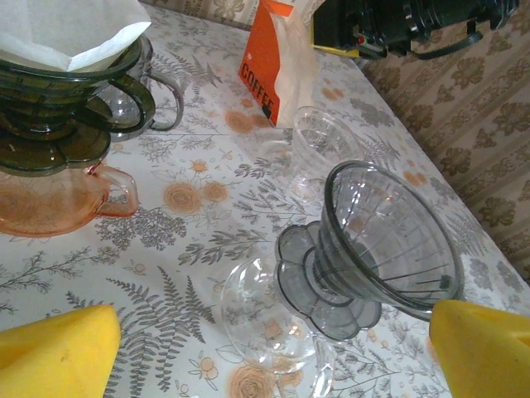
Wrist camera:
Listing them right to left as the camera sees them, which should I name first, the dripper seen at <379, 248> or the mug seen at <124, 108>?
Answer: the dripper
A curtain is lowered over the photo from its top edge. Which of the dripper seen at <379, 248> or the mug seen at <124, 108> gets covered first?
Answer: the mug
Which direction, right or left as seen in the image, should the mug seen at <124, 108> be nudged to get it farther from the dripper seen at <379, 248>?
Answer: left
